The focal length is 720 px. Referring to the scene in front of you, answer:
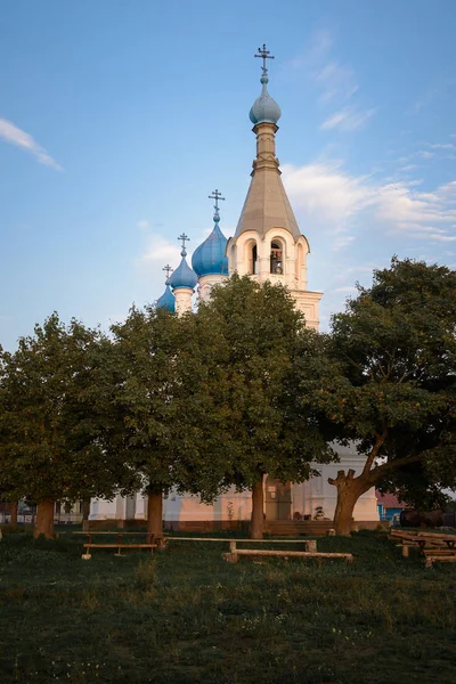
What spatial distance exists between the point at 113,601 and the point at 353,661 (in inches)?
215

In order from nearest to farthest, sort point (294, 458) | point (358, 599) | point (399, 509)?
1. point (358, 599)
2. point (294, 458)
3. point (399, 509)

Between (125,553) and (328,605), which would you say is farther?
(125,553)

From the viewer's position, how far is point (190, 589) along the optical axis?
46.1ft

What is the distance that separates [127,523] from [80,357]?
784 inches

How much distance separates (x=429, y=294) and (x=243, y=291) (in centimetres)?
787

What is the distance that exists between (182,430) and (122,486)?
3.65 metres

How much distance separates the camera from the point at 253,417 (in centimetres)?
2622

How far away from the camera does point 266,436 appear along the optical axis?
26047 millimetres

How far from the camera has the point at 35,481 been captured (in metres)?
24.8

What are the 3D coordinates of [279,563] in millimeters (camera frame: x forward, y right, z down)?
(19781, 1430, 6111)

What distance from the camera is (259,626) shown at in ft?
35.0

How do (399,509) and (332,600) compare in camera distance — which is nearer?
(332,600)

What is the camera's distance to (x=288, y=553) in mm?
20219

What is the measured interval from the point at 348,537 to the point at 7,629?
16.6 meters

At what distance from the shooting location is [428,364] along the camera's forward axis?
81.9ft

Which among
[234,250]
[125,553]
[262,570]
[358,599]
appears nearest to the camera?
[358,599]

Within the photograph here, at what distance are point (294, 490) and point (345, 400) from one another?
14654 millimetres

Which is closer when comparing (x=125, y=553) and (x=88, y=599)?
(x=88, y=599)

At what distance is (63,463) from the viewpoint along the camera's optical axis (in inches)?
995

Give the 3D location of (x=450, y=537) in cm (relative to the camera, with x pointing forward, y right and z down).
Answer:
(2161, 671, 589)

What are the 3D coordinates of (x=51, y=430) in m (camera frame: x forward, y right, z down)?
(26.08, -6.40, 3.21)

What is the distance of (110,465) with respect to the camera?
25000 mm
